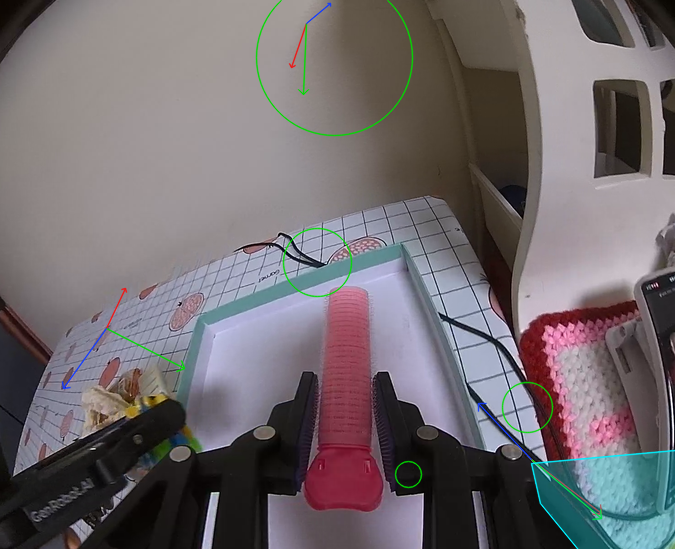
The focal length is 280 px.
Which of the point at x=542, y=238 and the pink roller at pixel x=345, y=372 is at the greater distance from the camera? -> The point at x=542, y=238
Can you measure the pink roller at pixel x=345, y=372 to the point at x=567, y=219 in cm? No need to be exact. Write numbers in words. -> Fifteen centimetres
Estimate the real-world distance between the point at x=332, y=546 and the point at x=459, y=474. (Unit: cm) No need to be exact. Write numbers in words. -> Thirteen centimetres
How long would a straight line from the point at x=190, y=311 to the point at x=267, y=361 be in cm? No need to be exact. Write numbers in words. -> Nineteen centimetres
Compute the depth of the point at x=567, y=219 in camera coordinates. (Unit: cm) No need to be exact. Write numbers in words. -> Twelve centimetres
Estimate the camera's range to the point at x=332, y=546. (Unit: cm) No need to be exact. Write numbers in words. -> Eleven centimetres
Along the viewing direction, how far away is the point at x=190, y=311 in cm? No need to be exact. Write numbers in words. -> Thirty-six centimetres
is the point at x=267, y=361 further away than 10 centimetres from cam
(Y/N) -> Y
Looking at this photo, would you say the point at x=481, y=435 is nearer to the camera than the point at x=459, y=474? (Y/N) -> N
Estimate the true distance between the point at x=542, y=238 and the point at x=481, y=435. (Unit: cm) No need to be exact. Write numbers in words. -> Twelve centimetres
